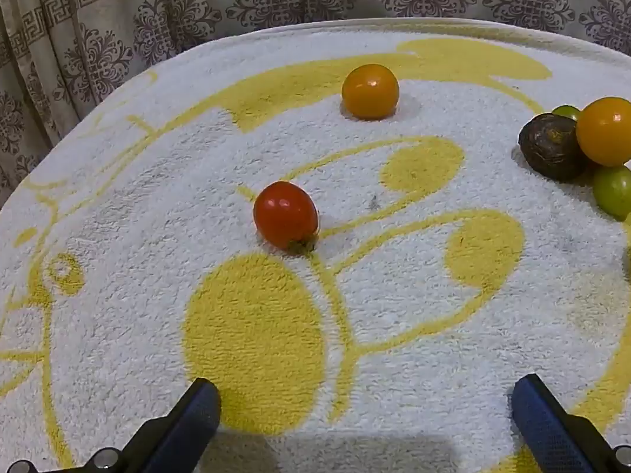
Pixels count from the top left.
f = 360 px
55 millimeters: is the red tomato at [285, 212] wider than that? Yes or no?

No.

Measure how far the orange at [611, 130] and the red tomato at [285, 212] are from each other.

Approx. 157 millimeters.

Camera distance of the orange at [611, 130]?

Approx. 134 millimeters.

